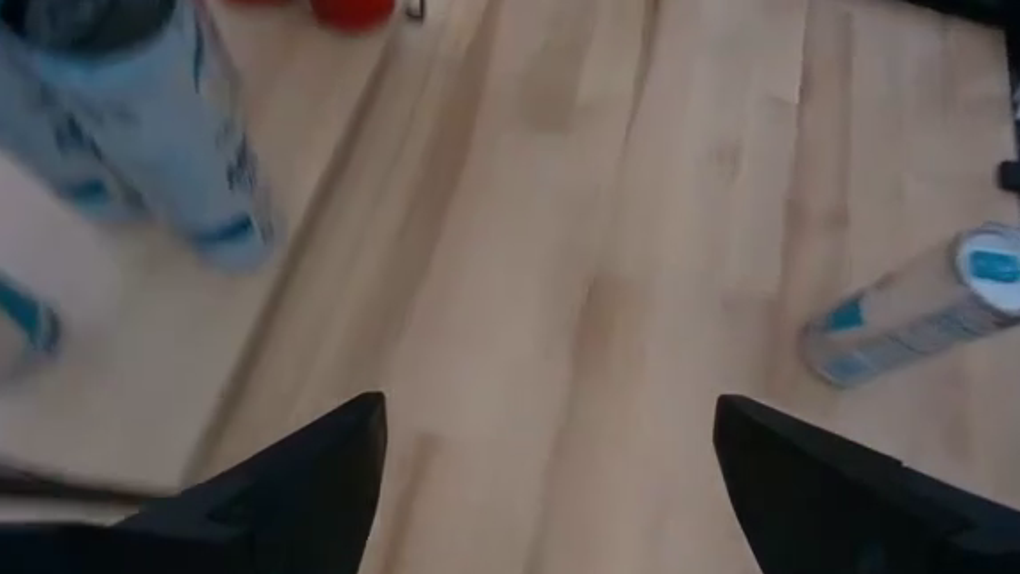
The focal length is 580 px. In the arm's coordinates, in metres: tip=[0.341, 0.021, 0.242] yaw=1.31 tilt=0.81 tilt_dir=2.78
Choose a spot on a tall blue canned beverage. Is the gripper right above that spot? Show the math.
Tall blue canned beverage: at (127, 54)
Going straight down, the gripper lands at: (486, 545)
Error right in the picture ≈ -0.134 m
Error up in the picture ≈ 0.132 m
Picture right, in the arm's axes = (cos(yaw), sin(yaw)) = (cos(1.31), sin(1.31)) = (0.258, 0.966)
Picture up, in the arm's axes = (-sin(yaw), cos(yaw)) = (-0.966, 0.258)
Move = error right * picture right + error up * picture up = -0.134 * (0.258, 0.966) + 0.132 * (-0.966, 0.258) = (-0.162, -0.095) m
Goal = tip + move = (0.341, 0.021) + (-0.162, -0.095) = (0.179, -0.074) m
Distance to move = sqrt((-0.162)^2 + (-0.095)^2) = 0.188 m
Lined up (within 0.02 m)? 0.188 >= 0.02, so no
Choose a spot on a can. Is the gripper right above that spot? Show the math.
Can: at (980, 285)
Going straight down, the gripper lands at: (486, 545)
Error right in the picture ≈ 0.227 m
Error up in the picture ≈ 0.106 m
Picture right, in the arm's axes = (cos(yaw), sin(yaw)) = (cos(1.31), sin(1.31)) = (0.258, 0.966)
Picture up, in the arm's axes = (-sin(yaw), cos(yaw)) = (-0.966, 0.258)
Move = error right * picture right + error up * picture up = 0.227 * (0.258, 0.966) + 0.106 * (-0.966, 0.258) = (-0.044, 0.247) m
Goal = tip + move = (0.341, 0.021) + (-0.044, 0.247) = (0.297, 0.268) m
Distance to move = sqrt((-0.044)^2 + 0.247^2) = 0.251 m
Lined up (within 0.02 m)? 0.251 >= 0.02, so no
